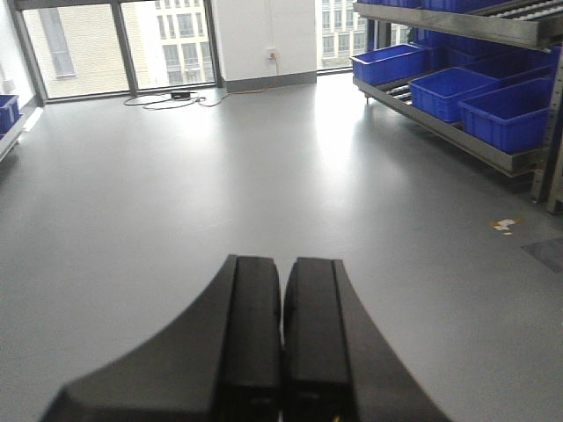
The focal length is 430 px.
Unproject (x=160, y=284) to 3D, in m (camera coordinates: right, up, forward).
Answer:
(-0.409, -0.341, 1.547)

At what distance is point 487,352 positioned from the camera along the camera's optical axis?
121.6 centimetres

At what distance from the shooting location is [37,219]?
2025 millimetres

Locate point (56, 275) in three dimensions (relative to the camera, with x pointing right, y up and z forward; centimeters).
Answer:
(-82.1, -32.5, 162.9)

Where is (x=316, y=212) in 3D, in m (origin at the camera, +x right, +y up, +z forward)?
(0.188, -0.102, 1.934)

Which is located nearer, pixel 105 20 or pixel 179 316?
pixel 179 316

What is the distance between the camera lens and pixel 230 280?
0.11m

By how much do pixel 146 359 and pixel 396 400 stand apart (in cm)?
4.7

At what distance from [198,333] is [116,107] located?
3.96 meters

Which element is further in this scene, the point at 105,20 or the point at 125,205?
the point at 105,20

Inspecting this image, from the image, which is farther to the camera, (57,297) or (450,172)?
(450,172)

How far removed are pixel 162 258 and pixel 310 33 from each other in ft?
9.51

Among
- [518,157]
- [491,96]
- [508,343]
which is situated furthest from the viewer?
[491,96]

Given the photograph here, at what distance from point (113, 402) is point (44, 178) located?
272.8cm

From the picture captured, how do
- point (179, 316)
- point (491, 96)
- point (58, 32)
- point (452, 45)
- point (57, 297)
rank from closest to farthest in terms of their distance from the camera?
point (179, 316) < point (57, 297) < point (491, 96) < point (452, 45) < point (58, 32)

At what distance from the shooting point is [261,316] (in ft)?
0.34

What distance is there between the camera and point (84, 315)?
4.676 feet

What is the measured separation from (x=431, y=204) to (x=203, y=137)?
1585mm

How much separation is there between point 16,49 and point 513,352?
13.371 ft

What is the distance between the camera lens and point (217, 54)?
4.04 meters

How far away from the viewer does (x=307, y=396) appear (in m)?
0.08

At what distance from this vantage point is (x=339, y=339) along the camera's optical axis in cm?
9.6

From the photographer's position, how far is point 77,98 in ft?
13.29
